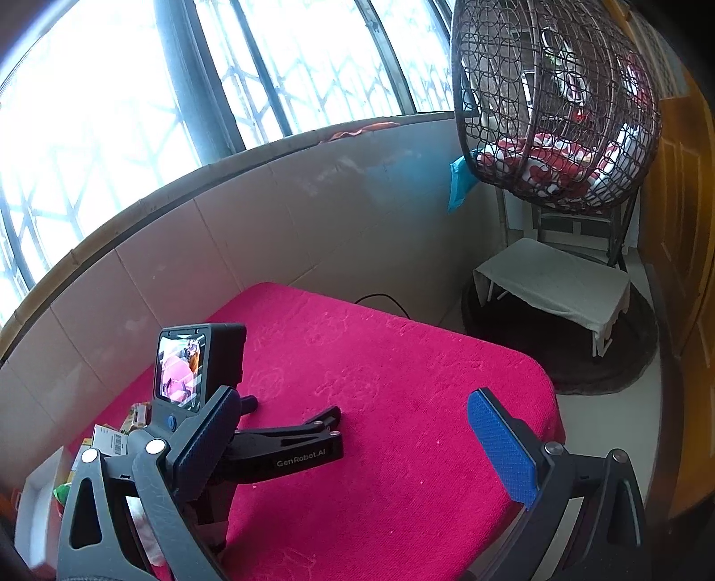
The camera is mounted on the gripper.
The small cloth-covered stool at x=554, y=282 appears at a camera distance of 82.2 cm.
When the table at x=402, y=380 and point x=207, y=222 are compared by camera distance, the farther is point x=207, y=222.
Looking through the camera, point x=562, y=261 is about 88.4 cm away.
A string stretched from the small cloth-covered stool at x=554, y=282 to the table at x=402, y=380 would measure 91.4 cm.
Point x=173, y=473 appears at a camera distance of 5.8 cm.
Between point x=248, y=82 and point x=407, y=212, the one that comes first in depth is point x=248, y=82.
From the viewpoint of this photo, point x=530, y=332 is 93.5 cm away.
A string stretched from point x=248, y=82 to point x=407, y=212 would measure 74.3 cm.
